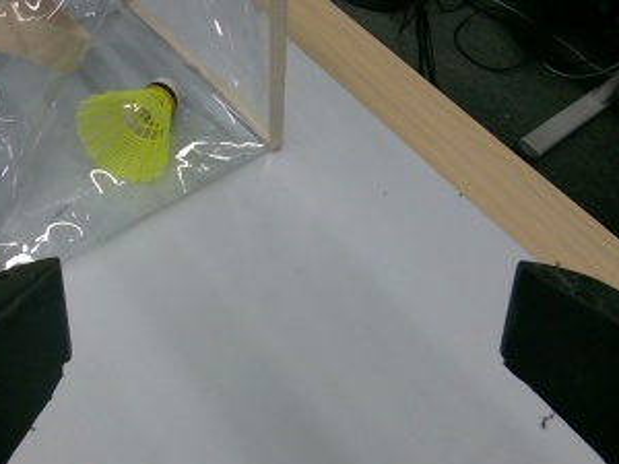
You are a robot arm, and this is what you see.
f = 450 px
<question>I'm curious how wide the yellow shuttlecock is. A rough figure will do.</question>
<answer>6 cm.</answer>
